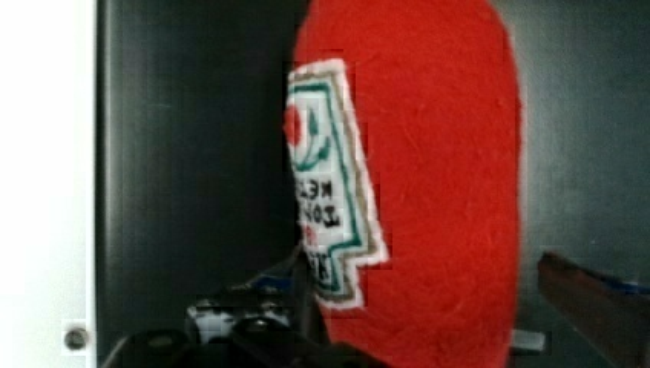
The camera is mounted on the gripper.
camera-nearest of the spot at x=577, y=124 and the spot at x=557, y=279: The spot at x=557, y=279.
3D distance between the spot at x=558, y=172 and the spot at x=457, y=293: 3.3 in.
closer: the spot at x=558, y=172 or the spot at x=457, y=293: The spot at x=457, y=293.
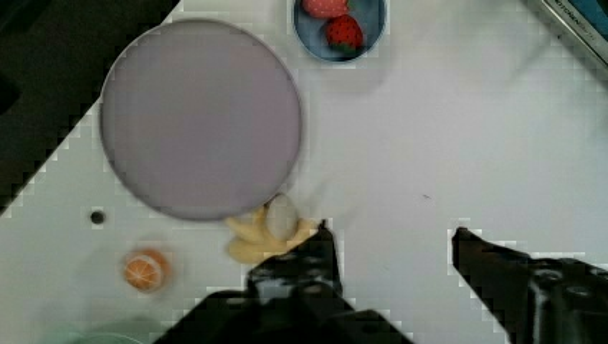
camera-nearest of the spot at x=192, y=156 and the spot at x=554, y=278: The spot at x=554, y=278.
3D distance between the spot at x=192, y=156 and the spot at x=554, y=278: 18.5 in.
closer: the spot at x=220, y=199 or the spot at x=227, y=313: The spot at x=227, y=313.
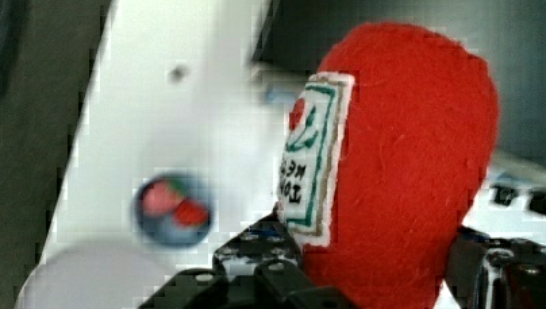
camera-nearest of the spot at x=127, y=55 and the spot at x=479, y=240: The spot at x=479, y=240.
3D distance between the spot at x=370, y=253 and the spot at x=249, y=263: 1.6 in.
closer: the spot at x=269, y=177 or the spot at x=370, y=253: The spot at x=370, y=253.
